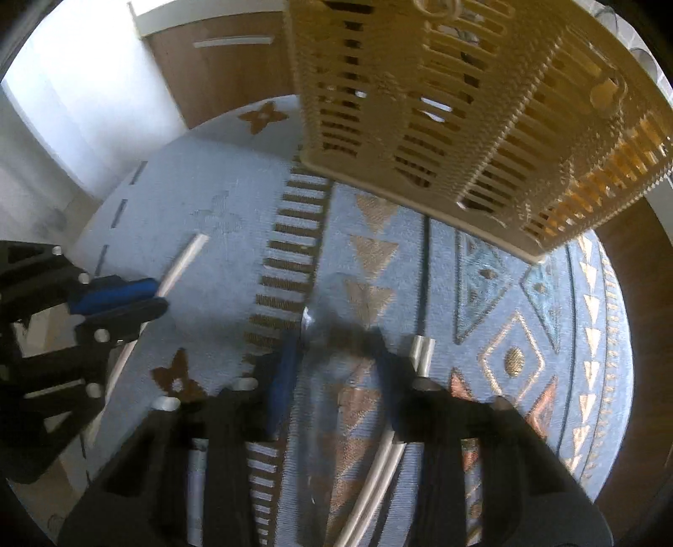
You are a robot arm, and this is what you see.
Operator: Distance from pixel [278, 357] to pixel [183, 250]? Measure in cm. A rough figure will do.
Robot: approx. 10 centimetres
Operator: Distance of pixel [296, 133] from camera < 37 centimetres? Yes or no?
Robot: yes
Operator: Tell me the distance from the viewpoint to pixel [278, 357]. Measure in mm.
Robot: approx. 98 millimetres
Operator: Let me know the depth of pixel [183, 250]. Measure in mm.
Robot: approx. 144 millimetres
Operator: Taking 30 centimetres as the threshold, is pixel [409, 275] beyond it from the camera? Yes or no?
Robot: no
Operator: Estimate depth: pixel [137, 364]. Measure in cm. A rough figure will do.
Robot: approx. 12 centimetres
